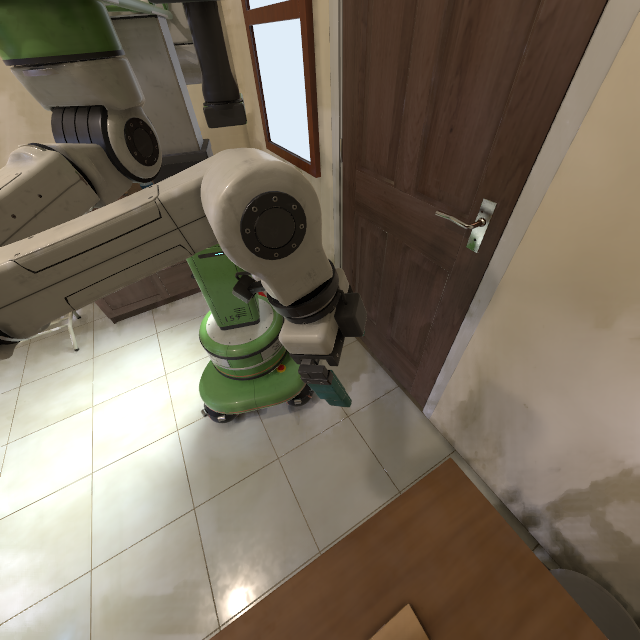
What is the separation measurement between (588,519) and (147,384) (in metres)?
2.037

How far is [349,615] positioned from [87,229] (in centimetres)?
59.9

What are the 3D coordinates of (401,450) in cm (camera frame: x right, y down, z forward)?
(39.0, 62.4, 134.0)

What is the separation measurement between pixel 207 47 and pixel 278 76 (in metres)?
1.398

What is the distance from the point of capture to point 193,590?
3.413ft

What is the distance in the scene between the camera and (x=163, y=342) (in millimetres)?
1907

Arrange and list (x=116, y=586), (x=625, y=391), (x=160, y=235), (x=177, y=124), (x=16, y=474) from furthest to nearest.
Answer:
(x=16, y=474) → (x=116, y=586) → (x=177, y=124) → (x=625, y=391) → (x=160, y=235)

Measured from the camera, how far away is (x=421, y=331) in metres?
1.234

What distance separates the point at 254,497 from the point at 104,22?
57.45 inches

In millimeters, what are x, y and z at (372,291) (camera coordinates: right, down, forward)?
(274, -149, 1460)

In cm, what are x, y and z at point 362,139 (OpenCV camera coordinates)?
(16.5, -70.2, 108.8)

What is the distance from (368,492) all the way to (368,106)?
5.008 ft

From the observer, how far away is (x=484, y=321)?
2.925 ft

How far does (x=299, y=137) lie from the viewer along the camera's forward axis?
1.432 metres

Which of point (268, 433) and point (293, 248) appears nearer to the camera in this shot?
point (293, 248)

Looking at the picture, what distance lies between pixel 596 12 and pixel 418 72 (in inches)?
15.74

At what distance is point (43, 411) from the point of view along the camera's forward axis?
1.593 m

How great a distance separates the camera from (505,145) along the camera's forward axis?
65.9cm

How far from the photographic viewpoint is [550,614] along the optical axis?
0.414 meters

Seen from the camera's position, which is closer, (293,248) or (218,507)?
(293,248)

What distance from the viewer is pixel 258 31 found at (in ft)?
4.503

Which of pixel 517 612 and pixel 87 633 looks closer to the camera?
pixel 517 612

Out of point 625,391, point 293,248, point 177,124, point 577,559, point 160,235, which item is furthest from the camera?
point 577,559
